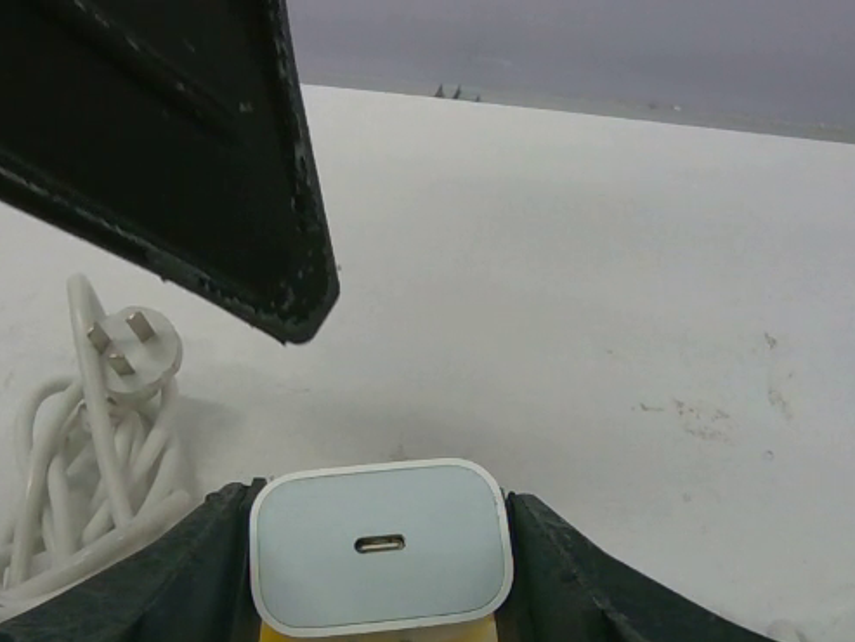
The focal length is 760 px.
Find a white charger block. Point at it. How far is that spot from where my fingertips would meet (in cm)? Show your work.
Where the fingertips would meet: pixel (379, 507), depth ≈ 14.9 cm
White charger block: pixel (377, 538), depth ≈ 12.3 cm
Forward = object depth − fingertip depth = 12.3 − 14.9 = -2.6 cm
Right of the fingertips ≈ 0.0 cm
Down from the fingertips ≈ 0.2 cm
Straight-line distance = √(forward² + right² + down²) = √((-2.6)² + 0.0² + 0.2²) = 2.6 cm
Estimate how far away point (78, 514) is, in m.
0.27
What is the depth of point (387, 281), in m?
0.37
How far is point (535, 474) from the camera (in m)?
0.29
